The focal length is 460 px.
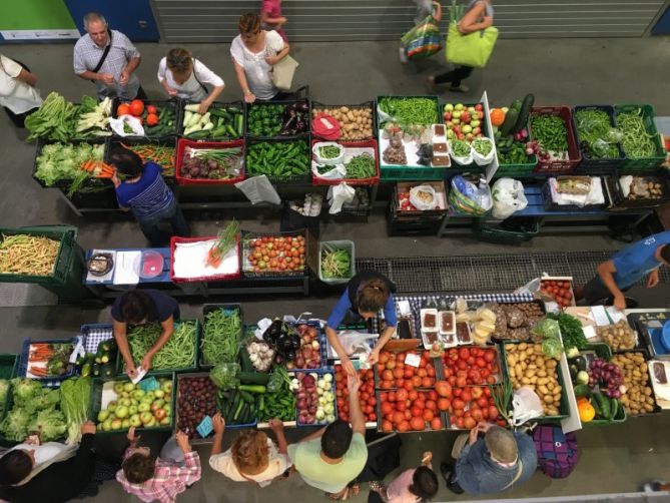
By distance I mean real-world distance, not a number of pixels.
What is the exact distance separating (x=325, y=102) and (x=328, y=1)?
1.63 m

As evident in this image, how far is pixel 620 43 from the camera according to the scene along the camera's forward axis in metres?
8.79

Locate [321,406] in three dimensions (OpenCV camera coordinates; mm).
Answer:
(-141, 1674, 4961)

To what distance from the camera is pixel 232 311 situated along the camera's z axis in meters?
5.38

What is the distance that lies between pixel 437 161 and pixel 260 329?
10.6ft

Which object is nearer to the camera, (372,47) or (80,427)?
(80,427)

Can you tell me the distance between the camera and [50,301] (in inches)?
256

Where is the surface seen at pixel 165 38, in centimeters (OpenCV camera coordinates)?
(-306, -385, 830)

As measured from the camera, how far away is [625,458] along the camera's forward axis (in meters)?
5.83

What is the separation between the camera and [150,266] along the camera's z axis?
586 centimetres

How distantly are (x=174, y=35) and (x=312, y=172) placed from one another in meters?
4.35

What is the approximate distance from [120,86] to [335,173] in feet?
10.8

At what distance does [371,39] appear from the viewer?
8656 millimetres

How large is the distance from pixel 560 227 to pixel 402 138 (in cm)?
291

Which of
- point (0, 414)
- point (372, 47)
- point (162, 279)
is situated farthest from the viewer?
point (372, 47)

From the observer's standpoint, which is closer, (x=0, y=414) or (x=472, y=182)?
(x=0, y=414)

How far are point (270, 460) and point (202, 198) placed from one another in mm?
4139

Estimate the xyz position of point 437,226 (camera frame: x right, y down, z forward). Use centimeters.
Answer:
(154, -37, 692)

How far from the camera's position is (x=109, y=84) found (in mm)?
6410

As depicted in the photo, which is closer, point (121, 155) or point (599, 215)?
point (121, 155)

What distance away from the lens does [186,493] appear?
219 inches

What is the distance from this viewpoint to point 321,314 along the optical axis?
6.53m

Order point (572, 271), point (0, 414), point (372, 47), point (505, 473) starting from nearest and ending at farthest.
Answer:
point (505, 473) < point (0, 414) < point (572, 271) < point (372, 47)
